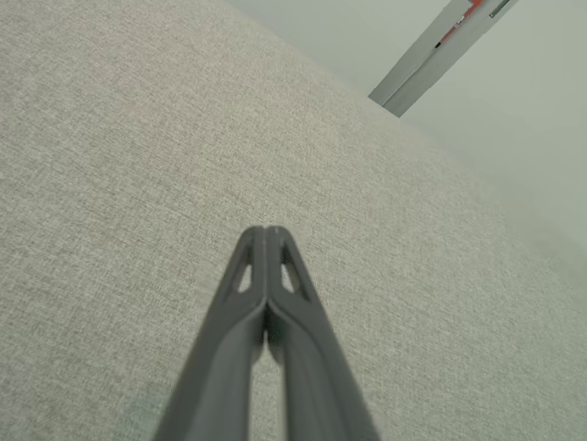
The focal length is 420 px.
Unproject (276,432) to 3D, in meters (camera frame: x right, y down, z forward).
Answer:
(-0.007, 0.087, 0.170)

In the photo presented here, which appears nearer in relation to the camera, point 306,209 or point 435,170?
point 306,209

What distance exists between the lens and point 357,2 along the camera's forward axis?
660mm

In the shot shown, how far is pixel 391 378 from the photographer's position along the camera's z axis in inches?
8.57

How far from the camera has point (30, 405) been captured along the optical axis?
0.127 m

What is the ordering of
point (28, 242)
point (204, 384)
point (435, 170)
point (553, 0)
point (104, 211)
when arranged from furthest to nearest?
point (553, 0)
point (435, 170)
point (104, 211)
point (28, 242)
point (204, 384)

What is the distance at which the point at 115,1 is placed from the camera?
277 mm

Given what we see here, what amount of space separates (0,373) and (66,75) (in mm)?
155

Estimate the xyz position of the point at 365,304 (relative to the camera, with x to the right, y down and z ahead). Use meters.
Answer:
(0.040, 0.047, 0.235)

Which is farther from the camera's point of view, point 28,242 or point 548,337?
point 548,337

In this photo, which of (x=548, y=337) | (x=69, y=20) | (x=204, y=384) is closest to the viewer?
(x=204, y=384)

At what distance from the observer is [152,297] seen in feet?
0.554

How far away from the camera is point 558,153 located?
0.797 m

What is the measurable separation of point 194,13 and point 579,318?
427mm

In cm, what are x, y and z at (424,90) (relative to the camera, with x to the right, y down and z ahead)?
(23.1, -23.0, 74.6)

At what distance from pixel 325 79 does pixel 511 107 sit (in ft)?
1.610

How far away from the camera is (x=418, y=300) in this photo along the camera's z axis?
26.4 centimetres

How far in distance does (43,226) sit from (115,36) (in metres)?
0.153

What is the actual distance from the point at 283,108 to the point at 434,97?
530 mm

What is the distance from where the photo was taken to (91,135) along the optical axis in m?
0.195

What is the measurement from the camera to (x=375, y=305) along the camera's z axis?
0.785 feet

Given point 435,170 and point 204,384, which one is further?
point 435,170

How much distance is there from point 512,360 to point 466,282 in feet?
0.186
